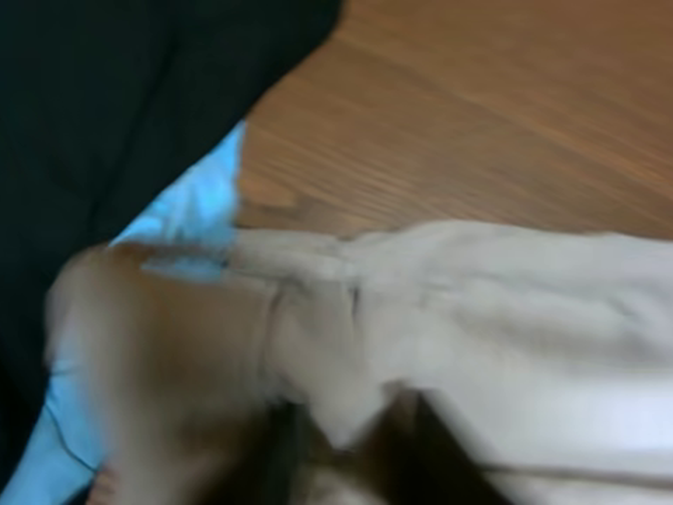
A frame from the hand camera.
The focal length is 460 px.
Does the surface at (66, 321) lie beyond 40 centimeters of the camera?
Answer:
No.
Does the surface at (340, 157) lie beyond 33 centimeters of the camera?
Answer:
No.
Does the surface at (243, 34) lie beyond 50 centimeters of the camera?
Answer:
No.
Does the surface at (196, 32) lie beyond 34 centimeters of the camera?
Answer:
No.
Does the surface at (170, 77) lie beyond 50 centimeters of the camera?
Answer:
No.
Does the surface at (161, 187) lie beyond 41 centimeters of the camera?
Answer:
No.
